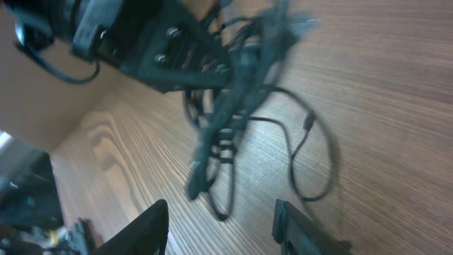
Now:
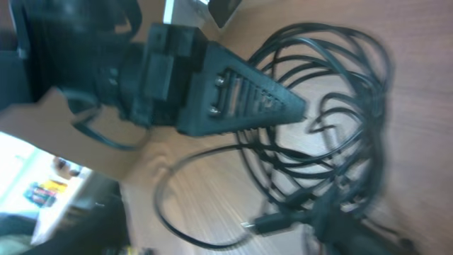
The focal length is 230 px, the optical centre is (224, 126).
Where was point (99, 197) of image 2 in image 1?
[16, 176]
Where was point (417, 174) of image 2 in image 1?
[345, 140]
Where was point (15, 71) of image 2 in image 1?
out of view
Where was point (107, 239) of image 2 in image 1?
on the gripper
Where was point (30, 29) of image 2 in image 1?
out of view
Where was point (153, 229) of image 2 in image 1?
[91, 199]
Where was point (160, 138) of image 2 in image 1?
[104, 107]
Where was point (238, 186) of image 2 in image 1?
[189, 153]
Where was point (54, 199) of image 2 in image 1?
out of view
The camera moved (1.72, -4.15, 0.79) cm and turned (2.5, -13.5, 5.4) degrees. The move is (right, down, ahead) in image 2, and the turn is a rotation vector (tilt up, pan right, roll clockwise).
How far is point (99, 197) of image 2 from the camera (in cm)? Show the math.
Same point in image 1: (16, 176)
Lens distortion: small
With the camera's turn undone = (16, 176) rotated by (-2.5, 13.5, -5.4) degrees = (102, 192)
Parallax in y = 192 − 197 = -5 px, too small to triangulate
Depth by eye ≈ 224.3 cm
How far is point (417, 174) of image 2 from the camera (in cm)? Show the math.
Same point in image 1: (345, 140)
Lens distortion: small
With the camera's turn undone = (345, 140) rotated by (-2.5, 13.5, -5.4) degrees = (428, 137)
Parallax in y = 137 − 174 = -37 px
Pixels from centre = 137 − 126 = 11 px
Depth = (focal length × move down − pixels from centre × move ahead) ÷ parallax = (230 × (-4.15) − 11 × 0.79) ÷ (-37) = (-954.5 − 8.69) ÷ (-37) = -963.19 ÷ (-37) = 26.0 cm
